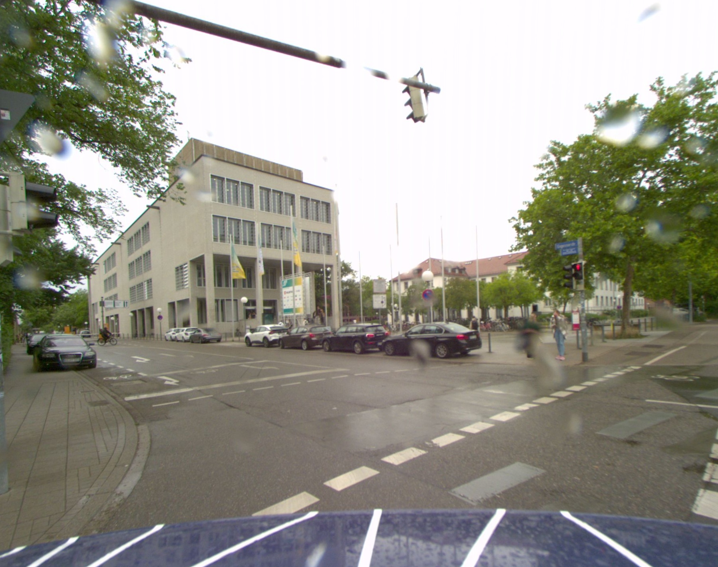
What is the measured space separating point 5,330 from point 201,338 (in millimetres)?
18867

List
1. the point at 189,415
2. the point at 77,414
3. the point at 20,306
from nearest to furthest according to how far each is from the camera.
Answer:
the point at 189,415
the point at 77,414
the point at 20,306

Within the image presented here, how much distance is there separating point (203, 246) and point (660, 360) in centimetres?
3933

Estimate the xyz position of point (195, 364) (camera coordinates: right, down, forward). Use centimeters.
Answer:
(-712, 361, 1604)

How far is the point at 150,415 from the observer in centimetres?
743

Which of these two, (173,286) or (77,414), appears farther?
(173,286)

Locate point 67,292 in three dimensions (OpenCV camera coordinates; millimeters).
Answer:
(-42323, 1651, 55835)

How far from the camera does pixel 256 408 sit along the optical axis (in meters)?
7.36

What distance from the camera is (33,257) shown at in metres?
21.7

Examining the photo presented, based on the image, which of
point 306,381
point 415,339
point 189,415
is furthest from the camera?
point 415,339

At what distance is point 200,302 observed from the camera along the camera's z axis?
159ft

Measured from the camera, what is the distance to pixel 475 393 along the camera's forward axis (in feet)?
23.8

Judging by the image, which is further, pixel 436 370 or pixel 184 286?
pixel 184 286

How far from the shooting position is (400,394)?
7617 mm

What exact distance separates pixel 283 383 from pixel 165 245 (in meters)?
47.3

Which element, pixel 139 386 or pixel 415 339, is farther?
pixel 415 339

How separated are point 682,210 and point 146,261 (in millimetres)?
63113

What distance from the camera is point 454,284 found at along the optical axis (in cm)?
4043

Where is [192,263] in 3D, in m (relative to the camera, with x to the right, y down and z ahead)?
(-18.83, -2.08, 43.24)

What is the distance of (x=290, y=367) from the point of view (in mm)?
13673

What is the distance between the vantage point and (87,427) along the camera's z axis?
655 cm

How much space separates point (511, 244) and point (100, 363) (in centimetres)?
2217

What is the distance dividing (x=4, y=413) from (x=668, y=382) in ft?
46.7
